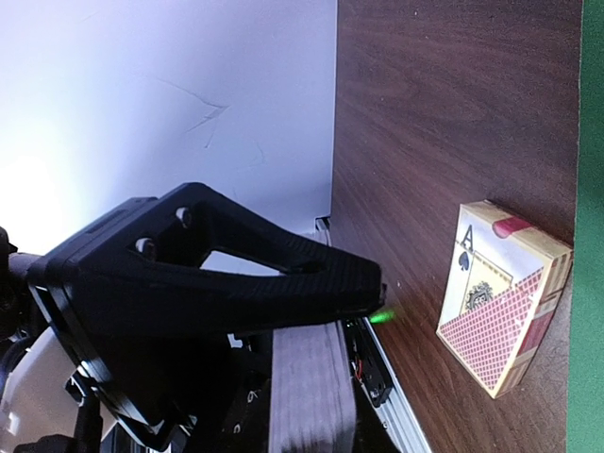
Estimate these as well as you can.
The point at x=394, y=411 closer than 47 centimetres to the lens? yes
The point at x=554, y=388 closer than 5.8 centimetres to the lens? no
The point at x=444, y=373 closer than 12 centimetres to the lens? no
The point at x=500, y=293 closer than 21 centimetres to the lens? yes
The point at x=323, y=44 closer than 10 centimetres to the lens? no
